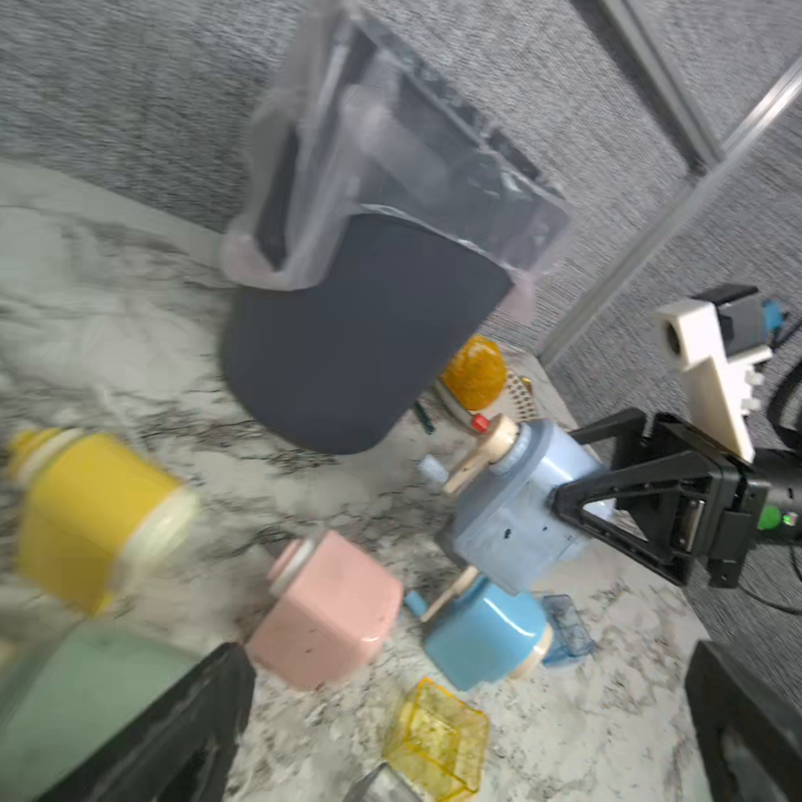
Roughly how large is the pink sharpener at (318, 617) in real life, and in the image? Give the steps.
Real size ≈ 8.7 cm
Endpoints: (278, 676), (364, 552)
Apparent size = √((364 - 278)² + (676 - 552)²) = 151 px
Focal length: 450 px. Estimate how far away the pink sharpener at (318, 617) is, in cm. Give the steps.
Distance = focal length · real size / apparent size = 450 · 8.7 / 151 = 25.9 cm
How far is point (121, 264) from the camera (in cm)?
40.1
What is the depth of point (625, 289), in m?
0.89
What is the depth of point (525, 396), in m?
0.69
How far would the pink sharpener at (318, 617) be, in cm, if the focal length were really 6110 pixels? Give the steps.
Distance = focal length · real size / apparent size = 6110 · 8.7 / 151 = 352.0 cm
